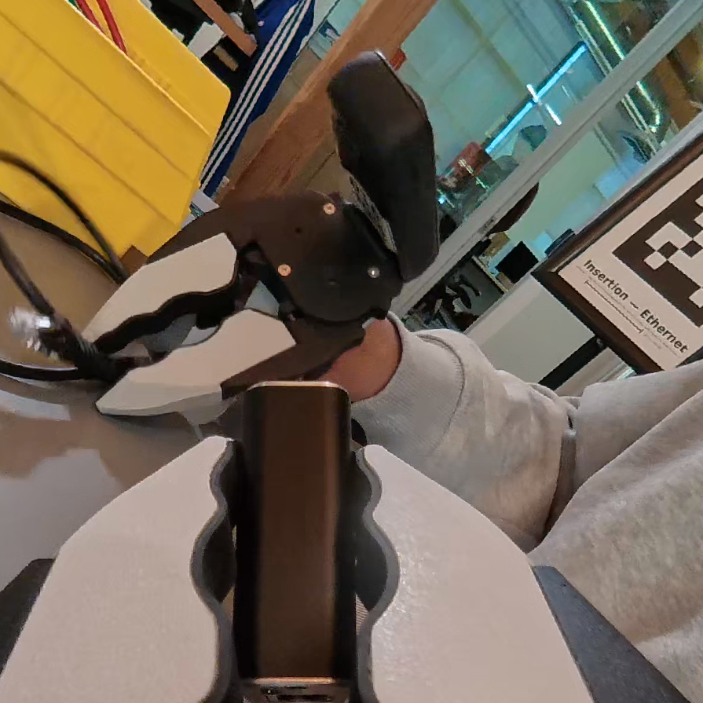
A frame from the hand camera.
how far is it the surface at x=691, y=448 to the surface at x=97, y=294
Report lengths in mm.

Approx. 355 millimetres.

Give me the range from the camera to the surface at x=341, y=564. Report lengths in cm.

Approx. 10.6 centimetres.

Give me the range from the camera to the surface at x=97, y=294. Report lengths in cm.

Approx. 36.4 centimetres.

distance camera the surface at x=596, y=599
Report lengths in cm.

Approx. 33.0 centimetres.

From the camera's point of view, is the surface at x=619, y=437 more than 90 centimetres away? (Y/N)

N.

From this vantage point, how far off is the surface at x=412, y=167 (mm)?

Approx. 262 millimetres.

